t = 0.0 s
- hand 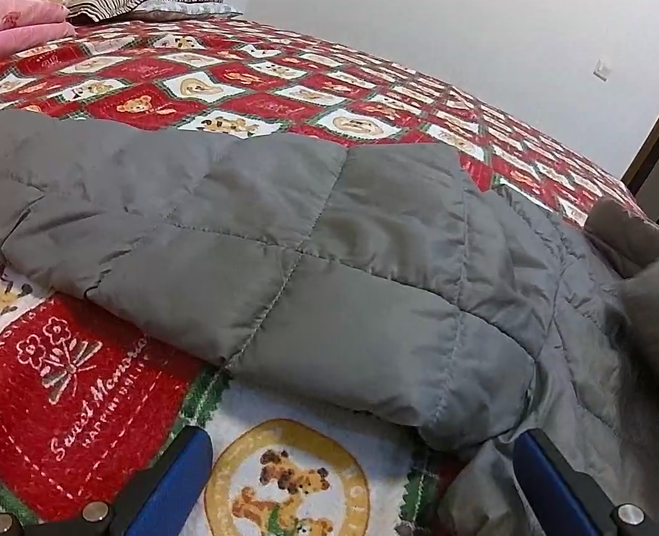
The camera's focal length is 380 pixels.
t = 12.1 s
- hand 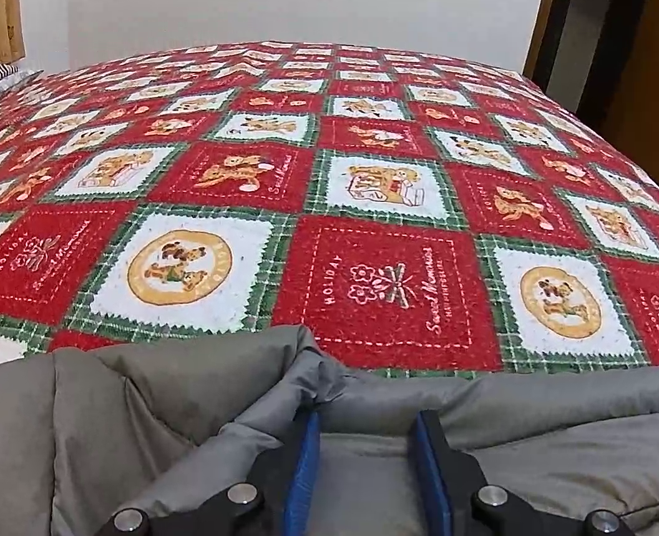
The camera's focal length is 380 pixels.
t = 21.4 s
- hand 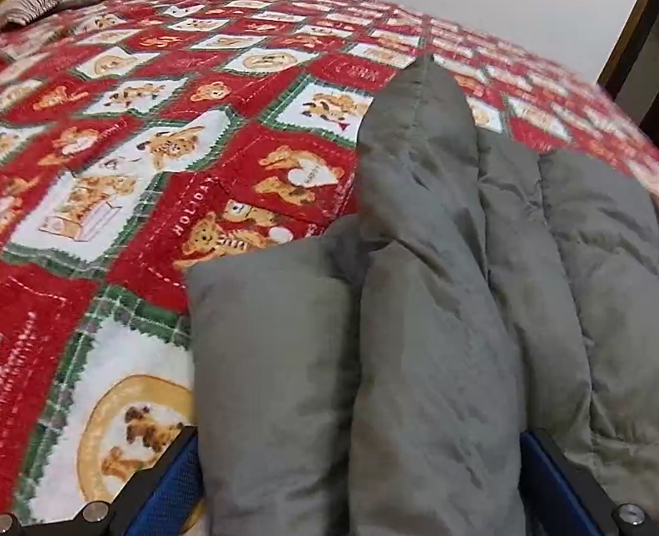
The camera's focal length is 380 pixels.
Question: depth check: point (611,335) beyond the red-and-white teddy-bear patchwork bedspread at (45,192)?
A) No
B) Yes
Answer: A

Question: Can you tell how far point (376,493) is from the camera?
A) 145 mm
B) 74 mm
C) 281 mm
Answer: B

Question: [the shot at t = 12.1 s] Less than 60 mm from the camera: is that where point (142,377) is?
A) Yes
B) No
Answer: B

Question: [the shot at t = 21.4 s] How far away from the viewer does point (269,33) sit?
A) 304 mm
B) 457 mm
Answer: B

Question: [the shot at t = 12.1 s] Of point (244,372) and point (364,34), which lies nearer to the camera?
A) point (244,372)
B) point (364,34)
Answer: A

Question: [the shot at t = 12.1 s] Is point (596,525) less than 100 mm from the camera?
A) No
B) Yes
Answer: B

